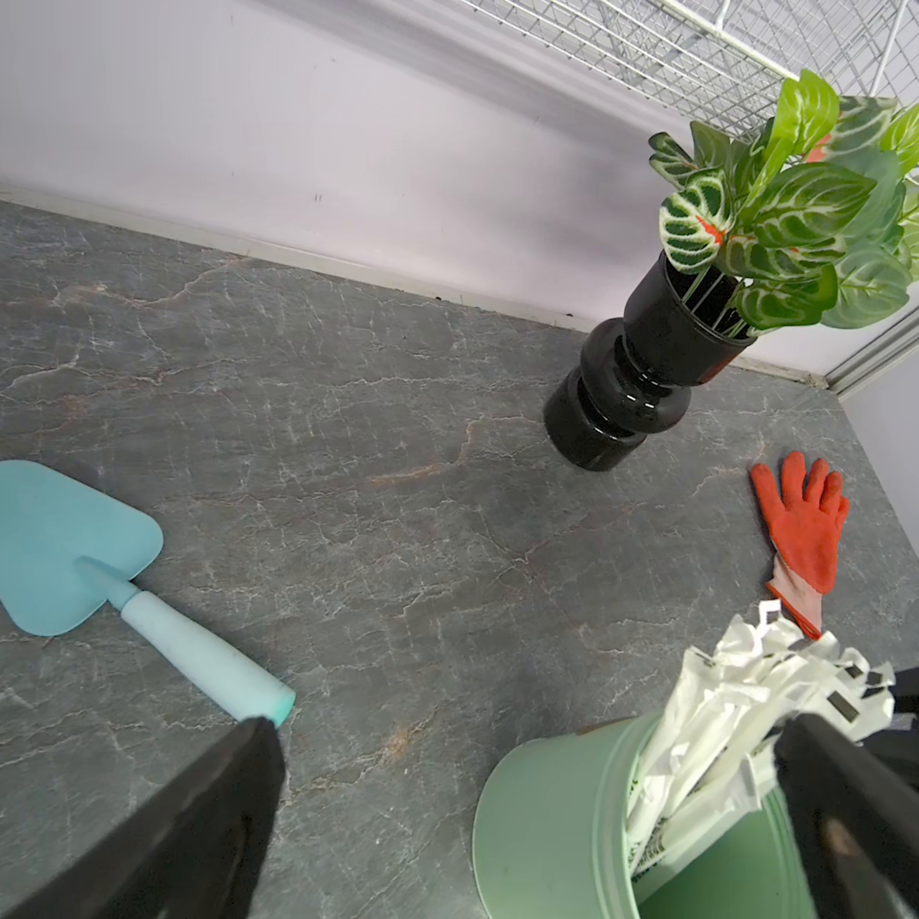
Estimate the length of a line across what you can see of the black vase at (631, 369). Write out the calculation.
Real span ≈ 9.7 cm
Opposite edges: (591, 332), (682, 416)
Span in pixels = √((682 - 591)² + (416 - 332)²) = 124 px
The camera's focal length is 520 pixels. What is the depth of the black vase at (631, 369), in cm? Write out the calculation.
Distance from the camera = focal length · real span / span in pixels = 520 · 9.7 / 124 = 40.7 cm
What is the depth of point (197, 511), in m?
0.33
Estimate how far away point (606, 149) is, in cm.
45.2
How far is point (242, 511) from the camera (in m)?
0.34
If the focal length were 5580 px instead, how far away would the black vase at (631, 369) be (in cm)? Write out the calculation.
Distance from the camera = focal length · real span / span in pixels = 5580 · 9.7 / 124 = 436.5 cm
